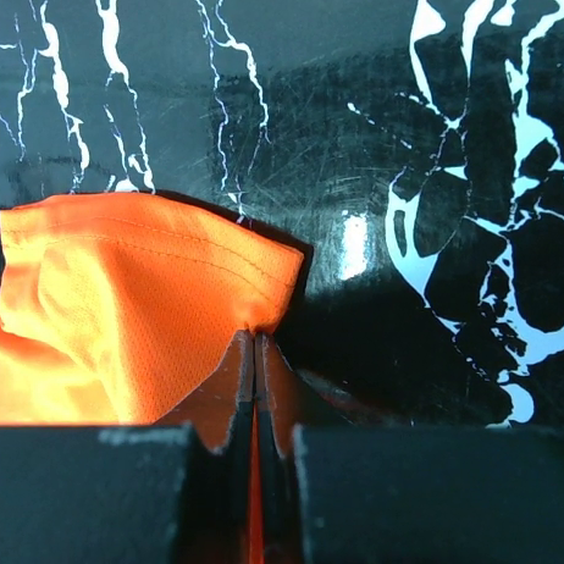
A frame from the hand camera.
tool tip to the orange cloth seen at (128, 288) along axis = 0.8 in
lateral correction for the orange cloth seen at (128, 288) = left
